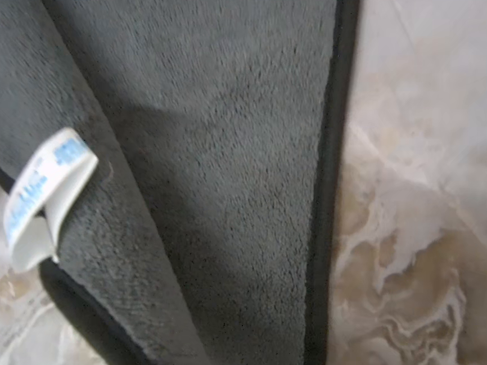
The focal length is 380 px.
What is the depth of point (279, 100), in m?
0.141
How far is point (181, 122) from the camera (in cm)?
14.9
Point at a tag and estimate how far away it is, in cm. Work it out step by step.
Pixel: (57, 172)
Edges: (12, 187), (69, 210)
Size in the image = sqrt((69 - 12)^2 + (210 - 187)^2) = 61 px
Real size: about 1.9 cm
Depth = focal length * real size / size in the image = 380 * 1.9 / 61 = 11.8 cm
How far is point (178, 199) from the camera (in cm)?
15.0
